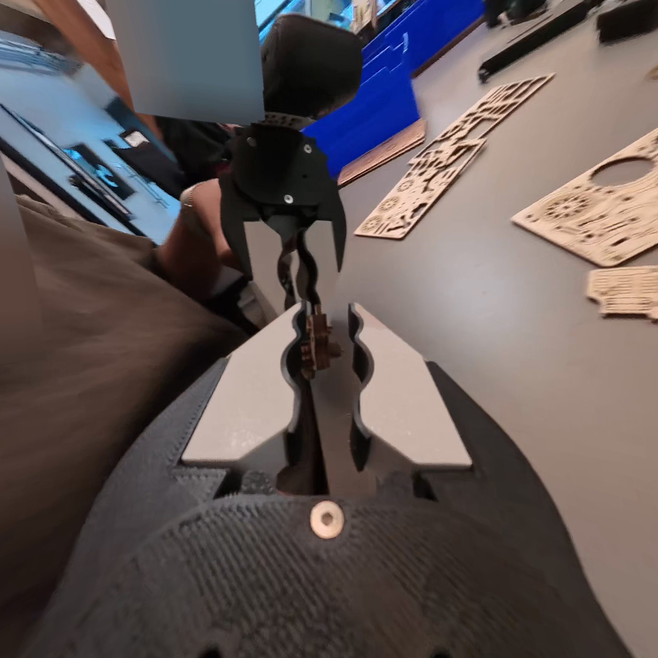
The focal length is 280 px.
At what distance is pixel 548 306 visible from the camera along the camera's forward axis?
0.573 ft

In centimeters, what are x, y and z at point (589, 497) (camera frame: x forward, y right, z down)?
(11.6, 11.0, 7.1)

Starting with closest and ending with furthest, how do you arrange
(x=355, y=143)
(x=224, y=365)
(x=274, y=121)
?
(x=224, y=365) → (x=274, y=121) → (x=355, y=143)

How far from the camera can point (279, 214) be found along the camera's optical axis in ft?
0.681

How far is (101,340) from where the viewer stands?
197 millimetres

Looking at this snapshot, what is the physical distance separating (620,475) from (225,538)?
157 mm

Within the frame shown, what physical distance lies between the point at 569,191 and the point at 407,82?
1.249 ft

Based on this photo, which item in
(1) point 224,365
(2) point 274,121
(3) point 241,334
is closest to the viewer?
(1) point 224,365

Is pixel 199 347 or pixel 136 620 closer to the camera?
pixel 136 620

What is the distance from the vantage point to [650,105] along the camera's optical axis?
0.227m

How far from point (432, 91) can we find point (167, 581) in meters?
0.784

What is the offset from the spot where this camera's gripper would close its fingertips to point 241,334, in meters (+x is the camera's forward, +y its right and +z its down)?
(0.165, -0.101, 0.021)

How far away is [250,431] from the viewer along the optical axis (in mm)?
70

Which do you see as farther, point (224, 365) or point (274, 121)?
point (274, 121)

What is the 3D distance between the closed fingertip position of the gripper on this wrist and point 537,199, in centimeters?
21.6

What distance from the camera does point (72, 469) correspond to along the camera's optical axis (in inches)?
5.61

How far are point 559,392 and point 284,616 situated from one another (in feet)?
0.539

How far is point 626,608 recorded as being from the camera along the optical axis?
0.096 metres

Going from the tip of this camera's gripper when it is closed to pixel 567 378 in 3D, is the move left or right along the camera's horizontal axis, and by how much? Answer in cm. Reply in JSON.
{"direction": "right", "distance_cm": 12.6}

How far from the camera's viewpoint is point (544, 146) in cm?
27.0

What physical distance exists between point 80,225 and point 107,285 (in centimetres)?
12.0

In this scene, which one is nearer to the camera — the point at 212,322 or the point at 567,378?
the point at 567,378

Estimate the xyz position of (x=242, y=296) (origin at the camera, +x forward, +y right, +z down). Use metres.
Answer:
(0.424, -0.133, -0.050)

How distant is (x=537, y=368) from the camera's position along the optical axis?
0.514 ft

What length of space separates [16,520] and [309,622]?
16.2cm

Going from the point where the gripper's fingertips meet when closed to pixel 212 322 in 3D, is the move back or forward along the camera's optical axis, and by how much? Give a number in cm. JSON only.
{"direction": "forward", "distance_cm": 13.5}

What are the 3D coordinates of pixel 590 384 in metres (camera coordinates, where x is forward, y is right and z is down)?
(0.139, 0.132, 0.028)
